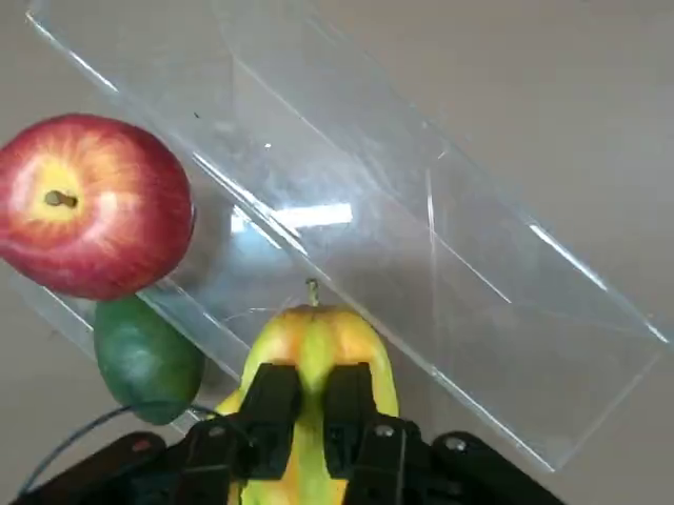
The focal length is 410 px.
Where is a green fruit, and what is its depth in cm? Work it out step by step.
Pixel: (147, 357)
Edge pixels: (93, 319), (191, 403)
Size in pixels = sqrt((191 - 93)^2 + (403 - 319)^2) = 129 px
True size ≈ 7.8 cm
Distance = focal length * true size / size in pixels = 410 * 7.8 / 129 = 24.8 cm
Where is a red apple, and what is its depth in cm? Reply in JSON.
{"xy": [92, 204], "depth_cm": 15.4}
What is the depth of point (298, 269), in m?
0.316
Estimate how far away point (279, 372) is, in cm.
13.7
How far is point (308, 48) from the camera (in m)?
0.310
